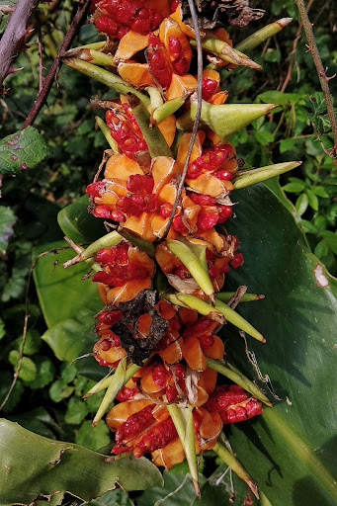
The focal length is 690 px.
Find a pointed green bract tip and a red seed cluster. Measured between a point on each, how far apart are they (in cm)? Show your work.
Pointed green bract tip: at (229, 116), depth ≈ 28.3 cm
Red seed cluster: at (126, 130), depth ≈ 30.6 cm
Offset in the image plane ≈ 4.4 cm
Depth offset = 30.6 - 28.3 = 2.3 cm
Total distance = √(offset in the image plane² + depth offset²) = √(4.4² + 2.3²) = 5.0 cm
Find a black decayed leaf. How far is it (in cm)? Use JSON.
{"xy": [130, 326], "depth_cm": 30.1}
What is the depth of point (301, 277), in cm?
39.5
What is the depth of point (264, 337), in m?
0.39
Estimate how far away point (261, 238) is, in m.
0.40
